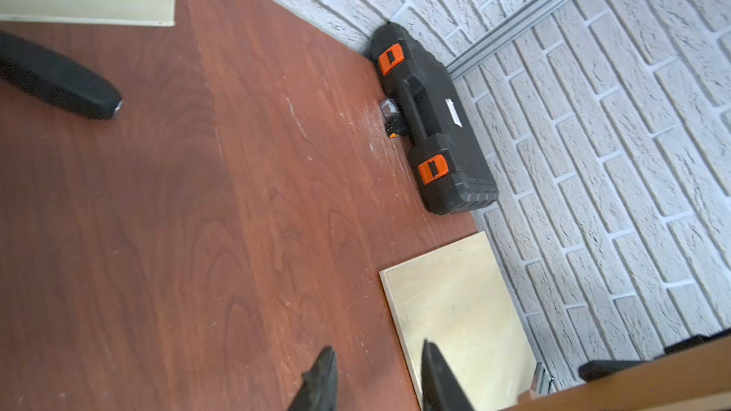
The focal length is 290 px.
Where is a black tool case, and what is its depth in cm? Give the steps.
Pixel: (454, 178)
Opposite edges: (396, 23), (466, 210)
Size in the image = sqrt((466 - 396)**2 + (210 - 23)**2) = 200 px
True size ~ 37.1 cm
Distance from the camera = focal length * true size / size in the image = 290 * 37.1 / 200 = 53.8 cm
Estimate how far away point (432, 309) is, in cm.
40.5
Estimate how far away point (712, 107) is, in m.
0.522
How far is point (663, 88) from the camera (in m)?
0.557
